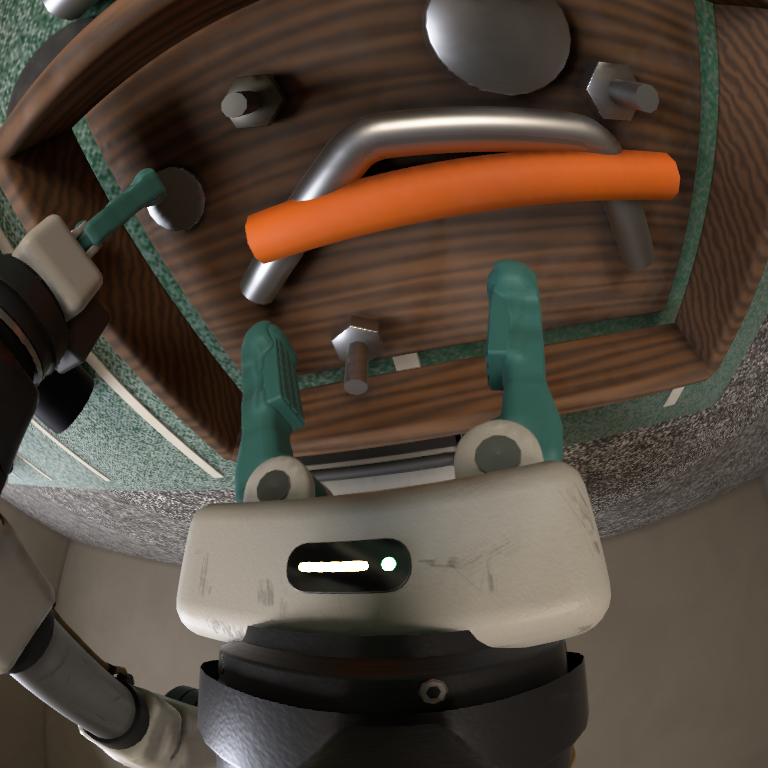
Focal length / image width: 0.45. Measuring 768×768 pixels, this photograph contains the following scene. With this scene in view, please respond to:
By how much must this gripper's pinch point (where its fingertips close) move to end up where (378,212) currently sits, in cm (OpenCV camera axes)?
(-0.4, -9.2, 9.7)

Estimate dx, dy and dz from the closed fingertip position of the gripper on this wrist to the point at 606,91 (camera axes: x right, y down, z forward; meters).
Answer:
(0.162, -0.187, 0.028)

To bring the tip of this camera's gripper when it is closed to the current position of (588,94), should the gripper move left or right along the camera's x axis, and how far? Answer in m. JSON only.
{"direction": "right", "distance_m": 0.150}

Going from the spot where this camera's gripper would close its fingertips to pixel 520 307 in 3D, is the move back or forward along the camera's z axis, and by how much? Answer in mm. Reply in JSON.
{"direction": "back", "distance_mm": 30}

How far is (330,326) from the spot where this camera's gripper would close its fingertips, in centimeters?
24.4

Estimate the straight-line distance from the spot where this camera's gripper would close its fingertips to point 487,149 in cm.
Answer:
17.4

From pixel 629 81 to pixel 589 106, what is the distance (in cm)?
4.6

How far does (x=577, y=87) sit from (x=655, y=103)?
6.5 centimetres

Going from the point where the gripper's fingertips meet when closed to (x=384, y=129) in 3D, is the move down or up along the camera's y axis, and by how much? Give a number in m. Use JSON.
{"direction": "up", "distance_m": 0.141}

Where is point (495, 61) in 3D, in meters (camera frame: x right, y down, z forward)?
(0.073, -0.210, 0.147)

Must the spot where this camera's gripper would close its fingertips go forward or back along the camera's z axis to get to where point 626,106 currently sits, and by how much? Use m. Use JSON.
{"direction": "forward", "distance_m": 0.024}

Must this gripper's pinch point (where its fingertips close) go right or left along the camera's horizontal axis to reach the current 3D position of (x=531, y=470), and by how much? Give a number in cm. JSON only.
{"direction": "right", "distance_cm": 2.2}

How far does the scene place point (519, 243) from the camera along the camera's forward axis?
28.1cm

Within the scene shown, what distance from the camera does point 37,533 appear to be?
68.58 inches

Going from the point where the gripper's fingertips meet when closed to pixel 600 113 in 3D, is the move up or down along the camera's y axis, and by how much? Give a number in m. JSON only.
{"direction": "up", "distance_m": 0.177}

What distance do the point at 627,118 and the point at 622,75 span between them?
0.037 meters

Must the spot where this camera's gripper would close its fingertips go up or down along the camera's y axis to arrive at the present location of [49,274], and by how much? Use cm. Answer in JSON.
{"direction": "up", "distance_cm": 2.2}

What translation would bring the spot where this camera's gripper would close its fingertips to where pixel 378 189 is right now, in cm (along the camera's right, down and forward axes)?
(-0.4, -10.7, 8.9)

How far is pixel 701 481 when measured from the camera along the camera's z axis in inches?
36.51

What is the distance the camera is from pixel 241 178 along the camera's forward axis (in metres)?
0.231
